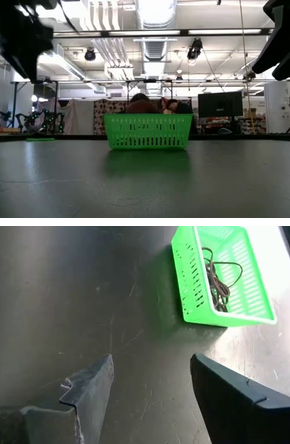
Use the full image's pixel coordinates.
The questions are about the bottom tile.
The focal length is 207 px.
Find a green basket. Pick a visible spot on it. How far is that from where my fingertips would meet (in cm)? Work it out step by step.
Where the fingertips would meet: at (156, 365), depth ≈ 10.9 cm
Green basket: at (220, 272), depth ≈ 31.3 cm
Ahead = object depth − fingertip depth = 31.3 − 10.9 = 20.4 cm
Right of the fingertips ≈ 11.7 cm
Down from the fingertips ≈ -10.7 cm
Distance = √(ahead² + right² + down²) = √(20.4² + 11.7² + (-10.7)²) = 25.8 cm
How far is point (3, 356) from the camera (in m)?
0.160
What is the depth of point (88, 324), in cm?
20.1
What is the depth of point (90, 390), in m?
0.067
